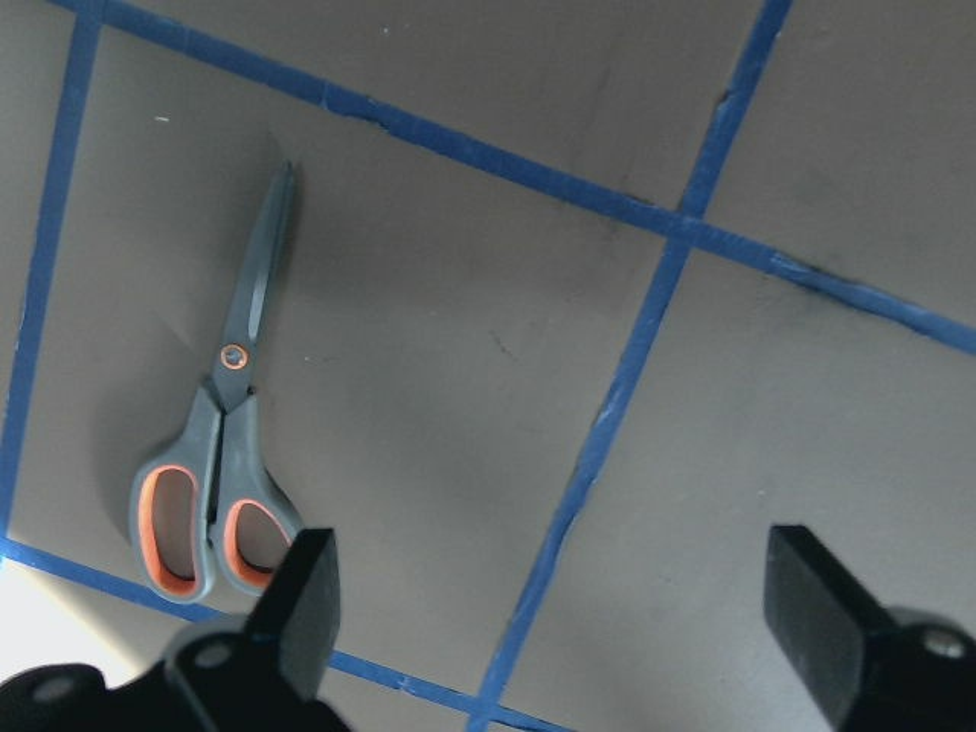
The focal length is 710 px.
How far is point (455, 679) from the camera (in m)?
0.33
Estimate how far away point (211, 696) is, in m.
0.09
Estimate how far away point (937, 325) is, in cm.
28.4
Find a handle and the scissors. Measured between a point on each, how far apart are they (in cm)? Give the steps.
Handle: at (185, 461), depth ≈ 30.0 cm
Scissors: at (208, 479), depth ≈ 30.2 cm
Gap in the image plane ≈ 1.2 cm
Depth gap = 30.2 − 30.0 = 0.2 cm
Distance = √(gap in the image plane² + depth gap²) = √(1.2² + 0.2²) = 1.2 cm
